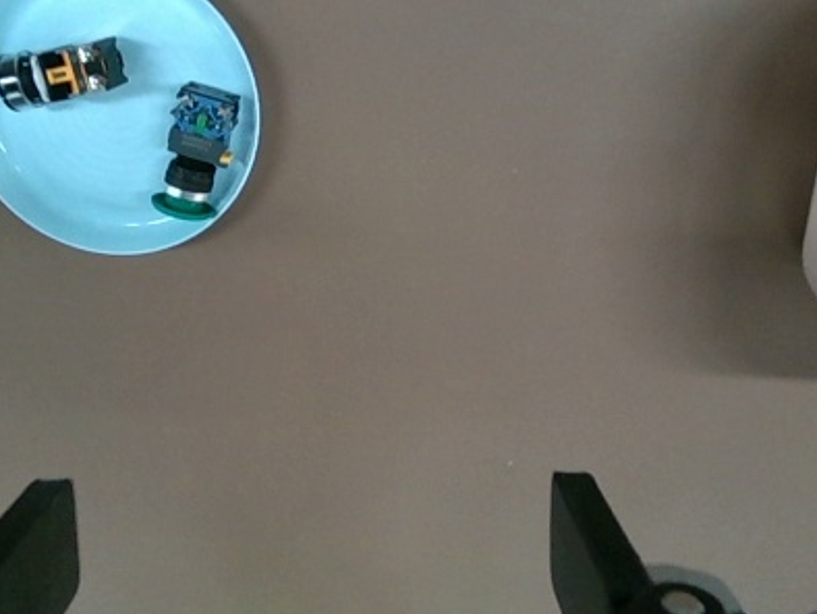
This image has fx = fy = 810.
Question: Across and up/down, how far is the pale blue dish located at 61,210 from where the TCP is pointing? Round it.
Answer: left: 19 cm, then up: 2 cm

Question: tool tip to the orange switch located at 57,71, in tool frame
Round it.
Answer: left: 17 cm, then up: 10 cm, then forward: 30 cm

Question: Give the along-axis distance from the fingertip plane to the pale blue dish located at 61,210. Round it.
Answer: around 35 cm

